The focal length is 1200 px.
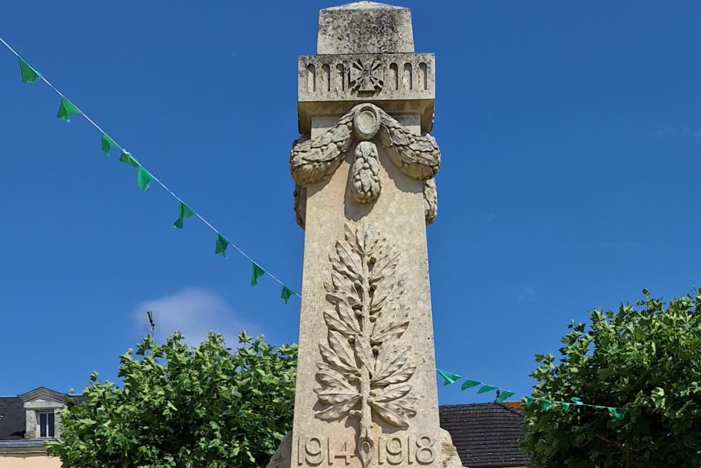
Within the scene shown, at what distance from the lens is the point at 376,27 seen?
9.11 m

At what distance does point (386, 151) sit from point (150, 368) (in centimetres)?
1186

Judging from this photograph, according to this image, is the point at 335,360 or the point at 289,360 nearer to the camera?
the point at 335,360

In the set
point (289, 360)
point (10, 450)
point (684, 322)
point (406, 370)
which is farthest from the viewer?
point (10, 450)

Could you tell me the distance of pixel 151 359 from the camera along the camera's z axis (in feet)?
65.7

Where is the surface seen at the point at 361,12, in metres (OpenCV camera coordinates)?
(0.08, -1.69, 9.18)

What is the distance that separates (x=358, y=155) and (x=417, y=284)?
104cm

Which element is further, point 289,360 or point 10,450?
point 10,450

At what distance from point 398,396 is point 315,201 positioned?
1565mm

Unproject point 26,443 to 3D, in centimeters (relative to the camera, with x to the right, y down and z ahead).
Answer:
(-1046, 674, 3872)

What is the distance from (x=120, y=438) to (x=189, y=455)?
1166 millimetres

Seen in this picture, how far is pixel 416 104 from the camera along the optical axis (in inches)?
352

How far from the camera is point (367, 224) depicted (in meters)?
8.66

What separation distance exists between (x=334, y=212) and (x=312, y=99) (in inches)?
34.5

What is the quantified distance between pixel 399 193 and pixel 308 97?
99 cm

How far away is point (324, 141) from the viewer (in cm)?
879

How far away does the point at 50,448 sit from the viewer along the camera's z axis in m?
20.0

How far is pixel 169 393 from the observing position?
1894 cm

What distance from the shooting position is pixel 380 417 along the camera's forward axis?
820 centimetres

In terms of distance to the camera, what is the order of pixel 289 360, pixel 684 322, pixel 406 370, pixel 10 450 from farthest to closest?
pixel 10 450 → pixel 289 360 → pixel 684 322 → pixel 406 370

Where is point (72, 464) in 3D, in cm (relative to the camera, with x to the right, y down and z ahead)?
(-450, 373, 1941)

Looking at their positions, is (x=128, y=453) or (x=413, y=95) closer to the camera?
(x=413, y=95)

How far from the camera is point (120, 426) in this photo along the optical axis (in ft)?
62.4
